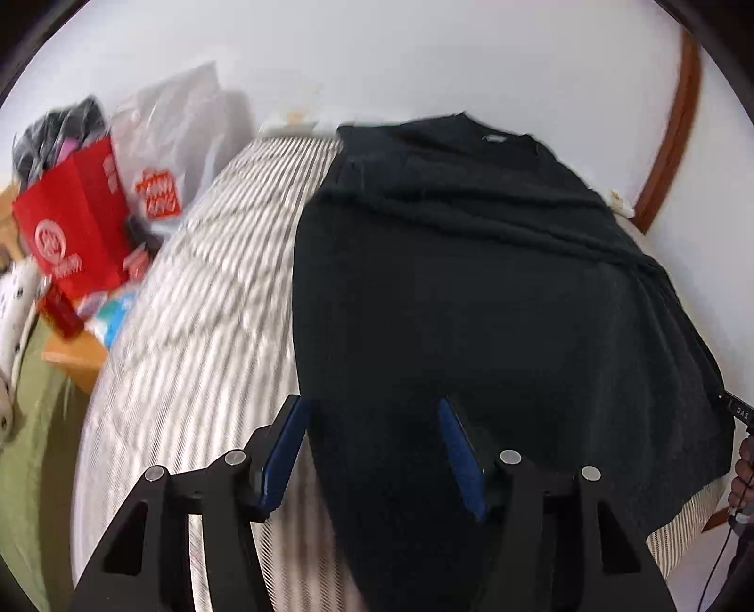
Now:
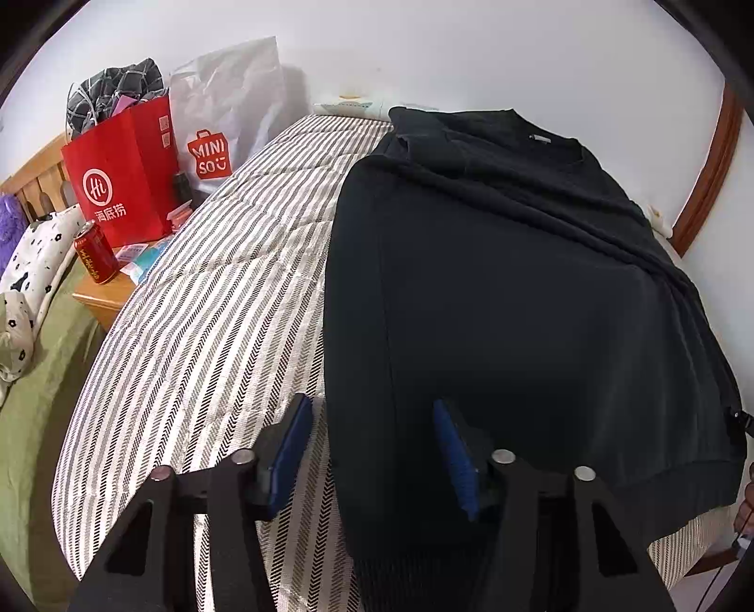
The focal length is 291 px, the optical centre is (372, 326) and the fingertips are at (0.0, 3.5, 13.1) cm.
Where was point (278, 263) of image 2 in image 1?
[243, 331]
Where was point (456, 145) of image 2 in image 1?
[410, 166]
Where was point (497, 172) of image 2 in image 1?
[455, 189]
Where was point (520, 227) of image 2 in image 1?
[486, 243]
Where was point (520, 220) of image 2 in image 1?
[485, 235]
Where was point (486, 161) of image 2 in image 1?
[442, 179]
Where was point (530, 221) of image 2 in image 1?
[495, 235]
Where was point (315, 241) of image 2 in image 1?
[277, 299]
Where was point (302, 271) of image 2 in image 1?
[268, 337]
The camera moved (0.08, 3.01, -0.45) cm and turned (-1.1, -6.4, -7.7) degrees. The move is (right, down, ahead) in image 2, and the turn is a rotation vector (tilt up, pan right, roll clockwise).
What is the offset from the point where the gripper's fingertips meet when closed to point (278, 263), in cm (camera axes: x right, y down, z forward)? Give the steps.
In image 1: (243, 331)
Lens distortion: small
With the camera's turn undone = (243, 331) rotated by (1.1, 6.4, 7.7) degrees = (281, 311)
Parallax in y = 311 - 263 = 48 px
Pixels from centre = 311 - 326 = -15 px
Depth = (focal length * move down - pixels from centre * move ahead) / parallax = (291 * 3.01 - (-15) * (-0.45)) / 48 = (875.91 - 6.75) / 48 = 869.16 / 48 = 18.1 cm
Right of the camera ~ -6.1 cm
Down from the camera ~ -4.1 cm
From the fingertips = (right, down, depth) - fingertips = (-6.1, -4.1, 18.1) - (0.0, 3.5, 13.1) = (-6.1, -7.6, 5.0) cm
Between the fingers? no
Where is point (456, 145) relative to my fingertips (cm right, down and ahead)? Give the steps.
In image 1: (410, 166)
Lens distortion: too large to triangulate
Depth by eye ~ 23.9 cm
Right of the camera ~ 8.4 cm
Down from the camera ~ -18.0 cm
From the fingertips = (right, down, depth) - fingertips = (8.4, -18.0, 23.9) - (0.0, 3.5, 13.1) = (8.4, -21.5, 10.8) cm
Between the fingers? no
